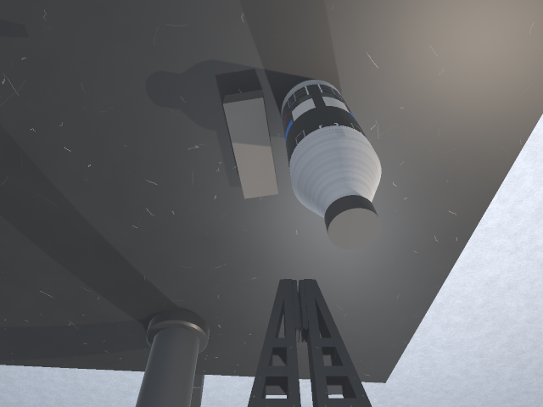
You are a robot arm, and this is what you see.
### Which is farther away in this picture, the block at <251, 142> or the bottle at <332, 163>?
The block

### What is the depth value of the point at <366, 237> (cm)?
20.6 cm

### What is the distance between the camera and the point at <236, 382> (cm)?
233.9 cm

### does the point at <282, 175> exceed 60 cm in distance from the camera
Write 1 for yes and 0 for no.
0

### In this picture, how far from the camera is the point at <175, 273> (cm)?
47.7 cm

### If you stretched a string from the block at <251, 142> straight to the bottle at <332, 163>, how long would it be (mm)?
142 mm

